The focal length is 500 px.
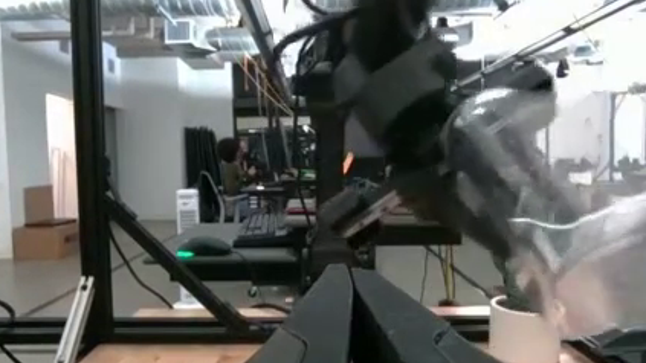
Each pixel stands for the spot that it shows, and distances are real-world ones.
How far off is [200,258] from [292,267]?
0.209m

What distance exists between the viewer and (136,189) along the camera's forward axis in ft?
16.915

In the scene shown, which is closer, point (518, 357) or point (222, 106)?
point (518, 357)

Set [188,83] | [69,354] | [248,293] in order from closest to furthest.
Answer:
[69,354] → [248,293] → [188,83]

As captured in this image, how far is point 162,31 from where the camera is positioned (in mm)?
5046

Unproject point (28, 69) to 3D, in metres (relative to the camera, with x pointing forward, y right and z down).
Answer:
(5.168, -3.131, -1.193)

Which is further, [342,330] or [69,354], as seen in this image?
[69,354]

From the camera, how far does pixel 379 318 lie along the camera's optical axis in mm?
80

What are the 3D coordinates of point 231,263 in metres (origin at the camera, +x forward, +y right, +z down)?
(1.093, -0.204, 0.182)

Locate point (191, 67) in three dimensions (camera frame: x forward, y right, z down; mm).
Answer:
(5150, -1369, -1181)

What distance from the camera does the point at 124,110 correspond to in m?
5.128

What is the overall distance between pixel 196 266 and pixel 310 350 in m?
1.071

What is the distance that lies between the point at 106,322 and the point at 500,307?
603 mm

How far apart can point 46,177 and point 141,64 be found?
1.675 meters

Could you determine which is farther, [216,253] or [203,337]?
[216,253]

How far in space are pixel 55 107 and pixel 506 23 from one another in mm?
4773

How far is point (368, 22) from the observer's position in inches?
14.32

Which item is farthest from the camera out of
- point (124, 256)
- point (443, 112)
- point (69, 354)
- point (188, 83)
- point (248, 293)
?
point (188, 83)

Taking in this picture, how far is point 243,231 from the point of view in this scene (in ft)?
4.286

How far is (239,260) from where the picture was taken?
3.611 ft

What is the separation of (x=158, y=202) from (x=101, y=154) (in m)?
4.587

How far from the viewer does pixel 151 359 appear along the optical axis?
2.305ft

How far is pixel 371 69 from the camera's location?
37.7cm
